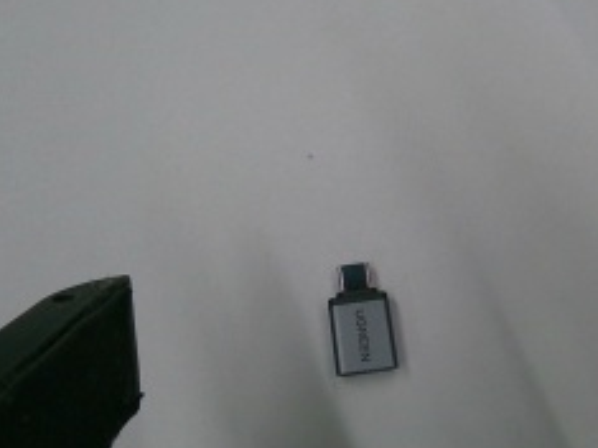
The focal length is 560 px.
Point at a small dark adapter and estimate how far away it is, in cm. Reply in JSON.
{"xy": [360, 319], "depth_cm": 13.4}
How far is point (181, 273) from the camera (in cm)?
14.3
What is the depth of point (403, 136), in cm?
15.3
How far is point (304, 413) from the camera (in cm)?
13.2
